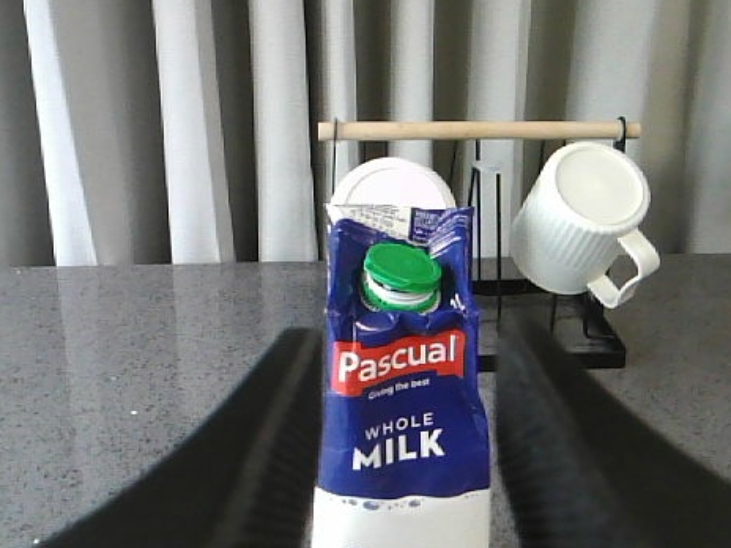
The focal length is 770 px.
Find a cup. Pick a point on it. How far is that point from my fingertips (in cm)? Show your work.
Where the fingertips would meet: at (422, 401), depth ≈ 11.6 cm
Cup: at (580, 213), depth ≈ 52.5 cm
Forward = object depth - fingertip depth = 52.5 - 11.6 = 40.9 cm
Right of the fingertips ≈ 10.6 cm
Down from the fingertips ≈ -1.1 cm
Total distance = sqrt(forward^2 + right^2 + down^2) = sqrt(40.9^2 + 10.6^2 + (-1.1)^2) = 42.3 cm
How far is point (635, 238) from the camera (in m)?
0.530
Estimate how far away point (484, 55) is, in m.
0.724
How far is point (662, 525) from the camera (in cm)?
6.5
